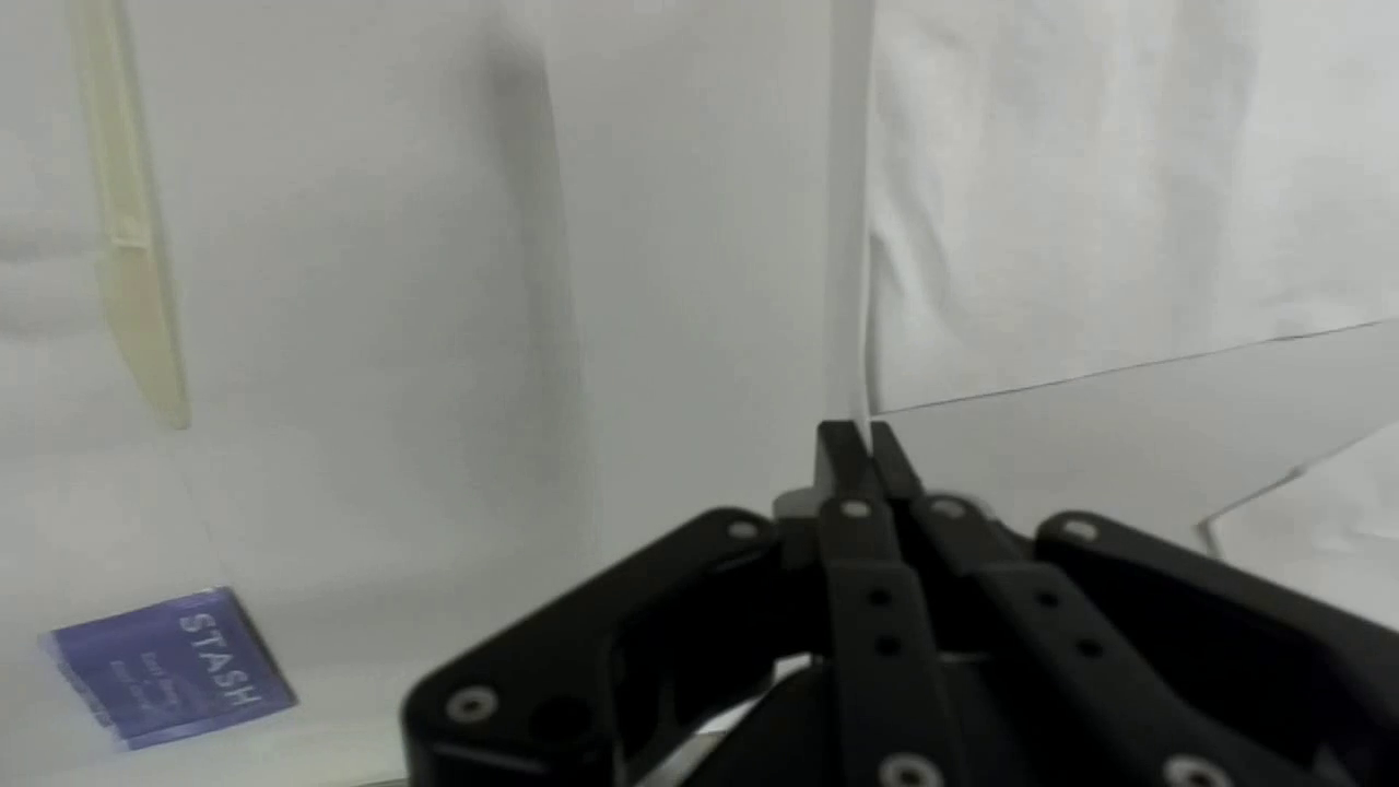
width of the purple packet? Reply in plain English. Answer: I'd put it at 8.2 cm.
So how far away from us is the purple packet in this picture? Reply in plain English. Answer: Roughly 33.6 cm.
